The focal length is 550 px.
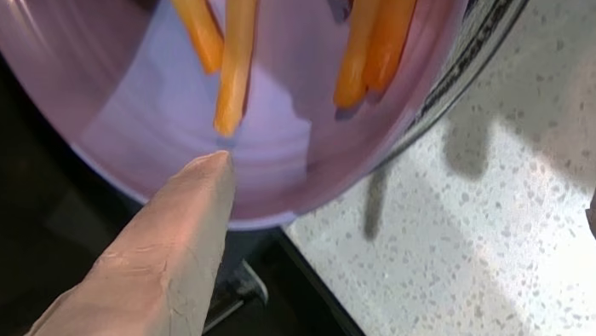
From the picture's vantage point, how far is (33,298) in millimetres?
236

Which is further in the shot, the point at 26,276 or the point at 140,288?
the point at 26,276

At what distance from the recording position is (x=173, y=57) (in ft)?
0.669

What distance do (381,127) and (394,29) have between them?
24 mm

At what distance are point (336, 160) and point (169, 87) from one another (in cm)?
8.1

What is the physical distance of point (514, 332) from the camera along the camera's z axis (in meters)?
0.223

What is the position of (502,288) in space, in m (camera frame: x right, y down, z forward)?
(0.086, 0.051, 0.219)

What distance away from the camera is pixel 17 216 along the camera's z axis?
0.830ft

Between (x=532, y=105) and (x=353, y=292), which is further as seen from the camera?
(x=353, y=292)

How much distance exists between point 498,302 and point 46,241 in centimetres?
19.8

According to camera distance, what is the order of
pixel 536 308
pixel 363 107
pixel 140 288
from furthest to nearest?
pixel 536 308, pixel 363 107, pixel 140 288

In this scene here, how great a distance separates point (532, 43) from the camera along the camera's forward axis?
0.592 ft

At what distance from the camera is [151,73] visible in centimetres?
21.0

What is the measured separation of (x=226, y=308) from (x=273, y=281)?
2.9 centimetres

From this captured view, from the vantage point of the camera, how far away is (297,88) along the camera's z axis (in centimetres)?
17.7

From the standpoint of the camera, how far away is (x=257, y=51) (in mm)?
181

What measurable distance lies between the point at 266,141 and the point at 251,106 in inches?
0.50

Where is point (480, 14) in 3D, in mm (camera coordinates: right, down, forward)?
(44, -36, 129)

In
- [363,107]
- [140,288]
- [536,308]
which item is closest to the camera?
[140,288]

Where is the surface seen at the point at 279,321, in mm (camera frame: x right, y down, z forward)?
(-10, 82, 292)

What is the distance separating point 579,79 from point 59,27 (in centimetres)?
18.7

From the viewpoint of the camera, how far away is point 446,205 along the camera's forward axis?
0.221 m
